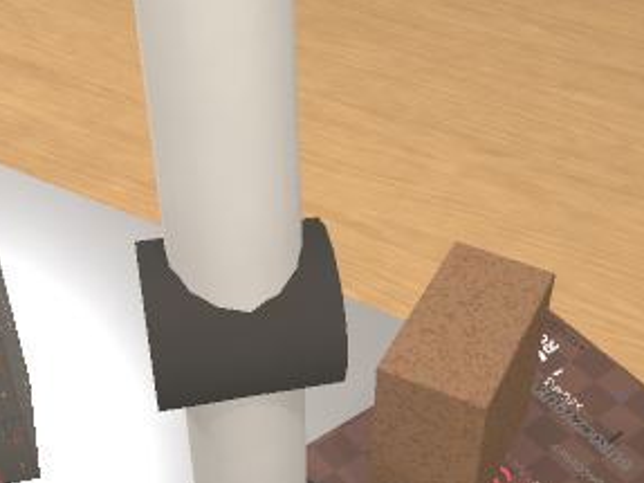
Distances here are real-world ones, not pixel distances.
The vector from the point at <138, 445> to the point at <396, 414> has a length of 15.1 centimetres.
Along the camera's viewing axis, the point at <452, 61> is 201.1 centimetres out.
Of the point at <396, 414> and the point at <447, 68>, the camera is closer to the point at <396, 414>.
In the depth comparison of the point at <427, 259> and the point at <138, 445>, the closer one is the point at <138, 445>.
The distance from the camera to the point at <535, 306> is 48.4 centimetres.
